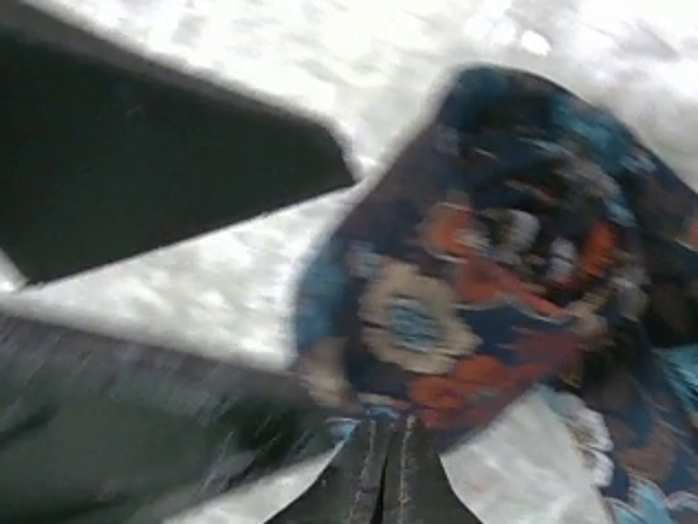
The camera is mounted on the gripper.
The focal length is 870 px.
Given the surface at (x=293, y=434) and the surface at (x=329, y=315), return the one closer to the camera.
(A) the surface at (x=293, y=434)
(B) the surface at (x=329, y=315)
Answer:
A
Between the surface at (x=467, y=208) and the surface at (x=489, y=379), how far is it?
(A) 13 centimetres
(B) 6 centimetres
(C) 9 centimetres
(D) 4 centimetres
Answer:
D
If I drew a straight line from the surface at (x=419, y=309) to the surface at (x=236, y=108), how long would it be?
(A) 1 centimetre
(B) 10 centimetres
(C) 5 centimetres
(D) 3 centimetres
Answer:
C
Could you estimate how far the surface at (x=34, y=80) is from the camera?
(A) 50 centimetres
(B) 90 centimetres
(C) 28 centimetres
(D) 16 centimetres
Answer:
D
